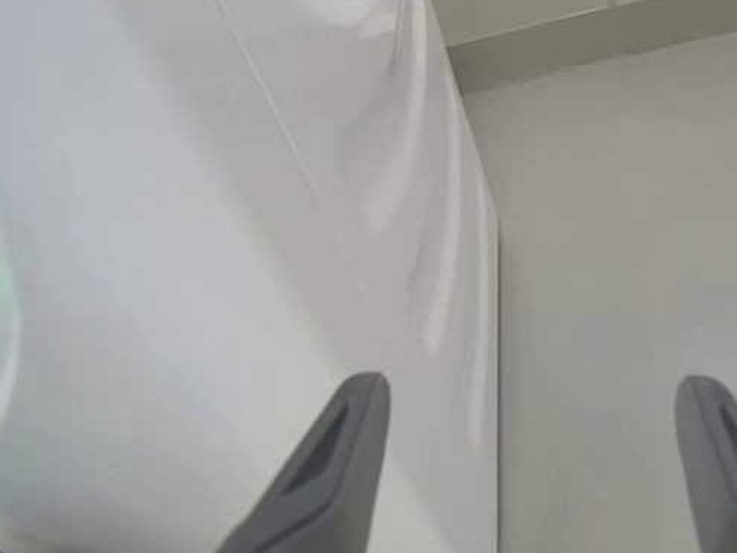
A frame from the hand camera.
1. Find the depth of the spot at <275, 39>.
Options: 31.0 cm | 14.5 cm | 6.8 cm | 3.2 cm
31.0 cm
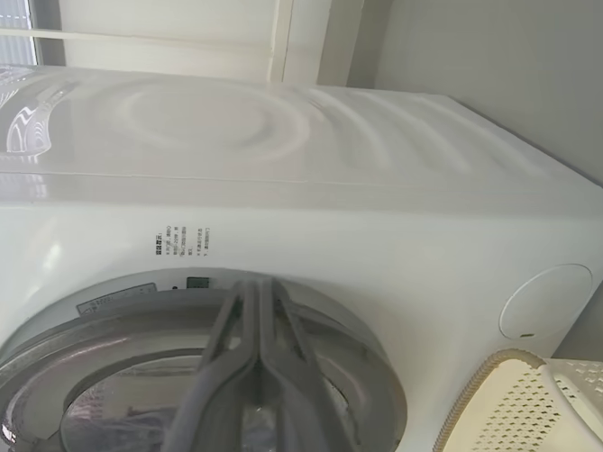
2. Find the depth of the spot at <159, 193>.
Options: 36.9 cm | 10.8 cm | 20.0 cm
36.9 cm
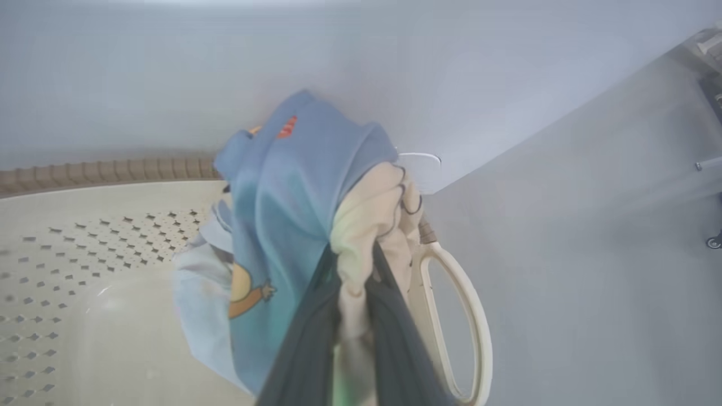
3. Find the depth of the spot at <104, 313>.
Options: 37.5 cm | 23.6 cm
23.6 cm
